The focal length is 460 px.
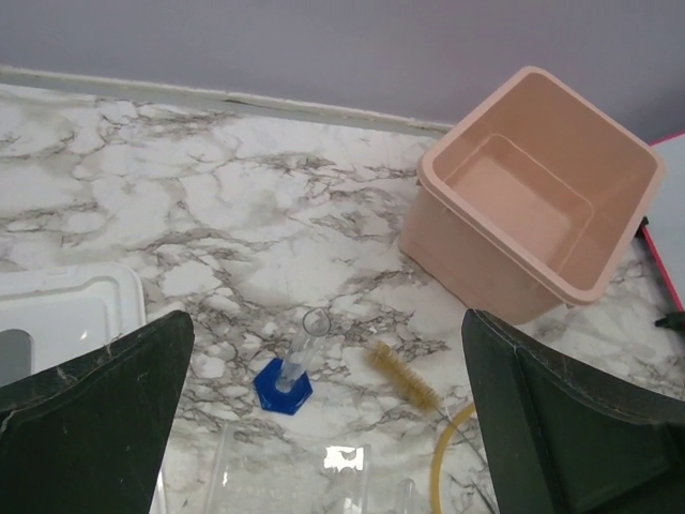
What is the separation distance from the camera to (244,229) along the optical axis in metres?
0.531

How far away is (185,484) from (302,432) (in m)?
0.109

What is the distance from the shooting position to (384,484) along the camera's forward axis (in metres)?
0.430

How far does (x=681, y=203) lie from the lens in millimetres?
653

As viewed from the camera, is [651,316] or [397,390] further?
[651,316]

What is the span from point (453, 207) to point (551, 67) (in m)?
0.366

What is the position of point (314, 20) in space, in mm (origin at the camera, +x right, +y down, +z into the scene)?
(-34, -285, 562)

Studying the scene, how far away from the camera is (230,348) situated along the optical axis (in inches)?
18.10

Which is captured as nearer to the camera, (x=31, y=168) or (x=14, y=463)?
(x=14, y=463)

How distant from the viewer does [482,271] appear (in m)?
0.478

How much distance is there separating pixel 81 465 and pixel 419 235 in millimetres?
450

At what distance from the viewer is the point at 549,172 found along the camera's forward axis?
0.651m

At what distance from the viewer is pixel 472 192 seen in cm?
64.6

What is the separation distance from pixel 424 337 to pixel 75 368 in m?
0.452

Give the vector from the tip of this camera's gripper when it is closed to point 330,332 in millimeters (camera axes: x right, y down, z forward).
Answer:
(-9, 60, 345)

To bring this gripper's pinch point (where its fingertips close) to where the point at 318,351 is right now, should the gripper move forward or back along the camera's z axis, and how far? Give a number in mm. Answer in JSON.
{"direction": "forward", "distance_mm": 332}

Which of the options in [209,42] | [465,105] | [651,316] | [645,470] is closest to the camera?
[645,470]

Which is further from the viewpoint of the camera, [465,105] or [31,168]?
[465,105]

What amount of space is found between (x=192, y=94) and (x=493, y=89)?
16.86 inches

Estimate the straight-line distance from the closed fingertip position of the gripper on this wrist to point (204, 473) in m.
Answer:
0.322

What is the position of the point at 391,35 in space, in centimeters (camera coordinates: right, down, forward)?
(6.2, -28.0, 58.7)

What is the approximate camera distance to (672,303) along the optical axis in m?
0.639

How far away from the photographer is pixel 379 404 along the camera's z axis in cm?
46.7

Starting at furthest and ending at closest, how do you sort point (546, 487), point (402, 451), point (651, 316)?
point (651, 316) > point (402, 451) > point (546, 487)

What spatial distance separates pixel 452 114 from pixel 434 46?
0.131 meters

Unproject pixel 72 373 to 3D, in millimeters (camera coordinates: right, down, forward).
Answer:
(-54, 23, 92)

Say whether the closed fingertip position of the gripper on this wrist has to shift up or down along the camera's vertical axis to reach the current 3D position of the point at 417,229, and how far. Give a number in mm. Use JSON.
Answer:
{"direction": "up", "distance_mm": 50}
